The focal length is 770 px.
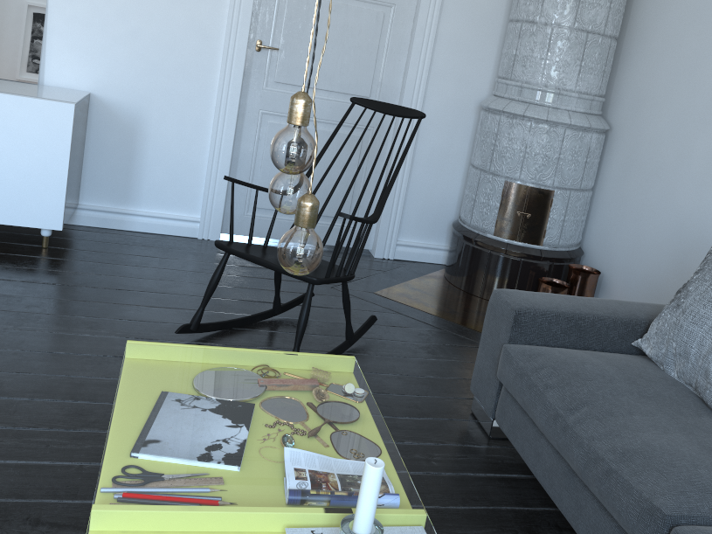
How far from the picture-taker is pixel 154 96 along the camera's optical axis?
4158 millimetres

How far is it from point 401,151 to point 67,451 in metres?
2.78

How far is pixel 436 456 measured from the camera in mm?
2521

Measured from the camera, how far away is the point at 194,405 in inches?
391

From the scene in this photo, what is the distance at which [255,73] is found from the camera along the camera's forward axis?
427 centimetres

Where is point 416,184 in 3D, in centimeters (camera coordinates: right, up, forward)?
(36, 50, 461)

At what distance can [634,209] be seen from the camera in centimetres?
390

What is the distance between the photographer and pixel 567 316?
260cm

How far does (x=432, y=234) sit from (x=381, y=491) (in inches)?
281

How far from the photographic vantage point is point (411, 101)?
174 inches

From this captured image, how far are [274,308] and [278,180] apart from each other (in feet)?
7.08

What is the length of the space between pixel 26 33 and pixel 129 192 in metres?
0.97

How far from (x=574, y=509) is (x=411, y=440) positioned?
65 cm

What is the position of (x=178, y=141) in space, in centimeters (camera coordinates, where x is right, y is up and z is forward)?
(-98, 70, 426)

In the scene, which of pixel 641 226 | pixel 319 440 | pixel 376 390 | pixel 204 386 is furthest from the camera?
pixel 319 440

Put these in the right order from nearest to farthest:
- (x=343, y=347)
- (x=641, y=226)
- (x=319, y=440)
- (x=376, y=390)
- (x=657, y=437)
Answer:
(x=657, y=437) < (x=376, y=390) < (x=343, y=347) < (x=641, y=226) < (x=319, y=440)

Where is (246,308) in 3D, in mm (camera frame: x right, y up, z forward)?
(-487, -184, 3498)

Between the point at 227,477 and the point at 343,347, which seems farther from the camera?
the point at 227,477

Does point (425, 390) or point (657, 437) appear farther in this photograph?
point (425, 390)

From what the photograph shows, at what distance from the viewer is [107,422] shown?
2399 millimetres

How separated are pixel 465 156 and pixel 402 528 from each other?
304 inches

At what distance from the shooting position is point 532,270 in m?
4.13

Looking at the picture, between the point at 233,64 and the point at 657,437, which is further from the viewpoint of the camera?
the point at 233,64
